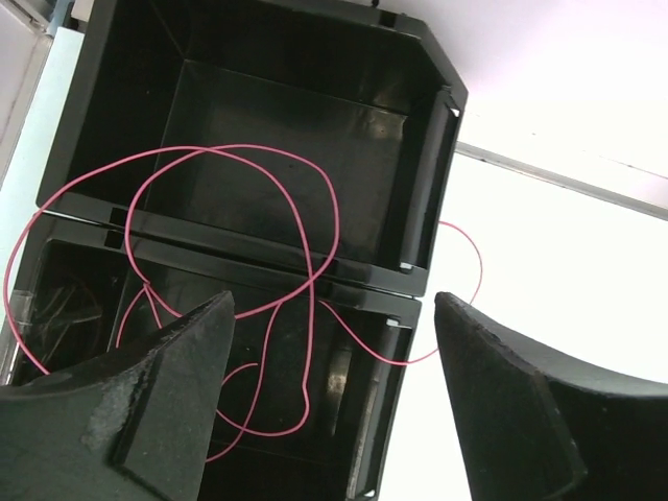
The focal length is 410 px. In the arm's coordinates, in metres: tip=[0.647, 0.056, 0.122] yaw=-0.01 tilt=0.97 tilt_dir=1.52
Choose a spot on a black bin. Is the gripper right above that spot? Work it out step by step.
Black bin: pixel (351, 88)
Where the gripper would land: (329, 300)
Gap right in the picture ≈ 0.016 m
Gap up in the picture ≈ 0.123 m
Picture right, in the arm's axes = (cos(yaw), sin(yaw)) = (cos(-0.01), sin(-0.01)) = (1.000, -0.010)
Picture up, in the arm's axes = (-sin(yaw), cos(yaw)) = (0.010, 1.000)
Move = gap right × picture right + gap up × picture up = 0.016 × (1.000, -0.010) + 0.123 × (0.010, 1.000) = (0.017, 0.123) m
Goal = tip + move = (0.647, 0.056) + (0.017, 0.123) = (0.664, 0.179) m
Distance to move = √(0.017² + 0.123²) = 0.124 m
Lined up (within 0.02 m)? 0.124 ≥ 0.02, so no
